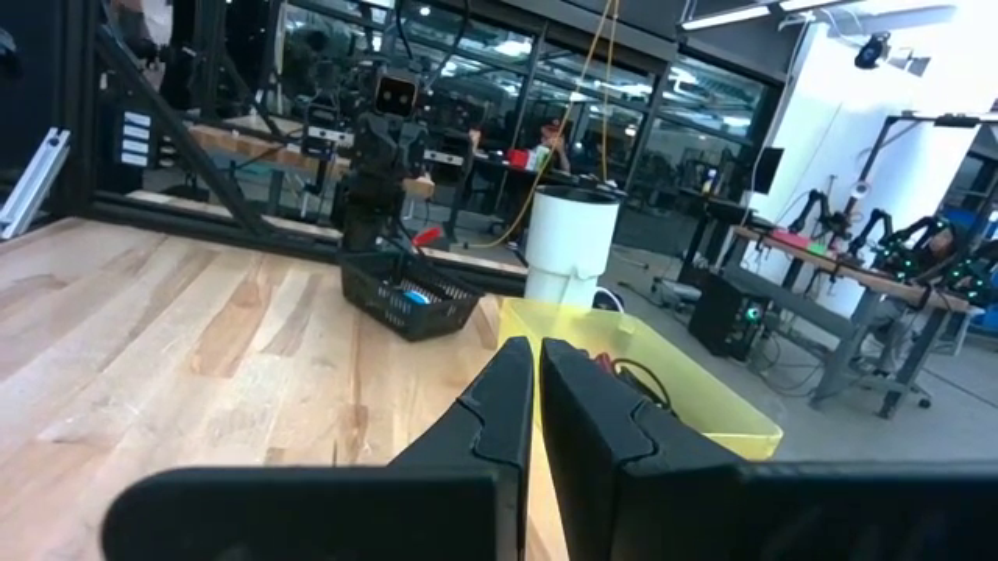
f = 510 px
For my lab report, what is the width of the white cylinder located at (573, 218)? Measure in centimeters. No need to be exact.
10 centimeters
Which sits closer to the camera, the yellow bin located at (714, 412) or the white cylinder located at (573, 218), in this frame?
the yellow bin
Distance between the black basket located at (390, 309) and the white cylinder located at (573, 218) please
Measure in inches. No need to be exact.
9 inches
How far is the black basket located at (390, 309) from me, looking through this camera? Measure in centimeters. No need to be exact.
56 centimeters
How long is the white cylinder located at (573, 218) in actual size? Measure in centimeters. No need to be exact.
15 centimeters
